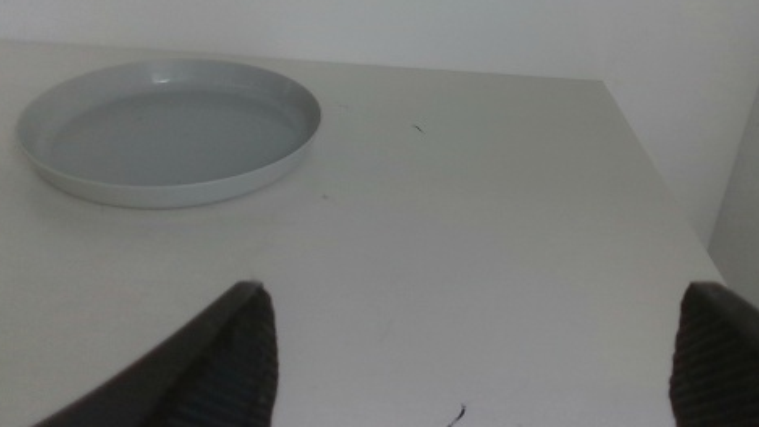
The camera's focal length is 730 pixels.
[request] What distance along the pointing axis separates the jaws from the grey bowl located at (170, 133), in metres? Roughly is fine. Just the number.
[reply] 0.37
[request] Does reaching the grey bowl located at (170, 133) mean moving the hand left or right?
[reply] left
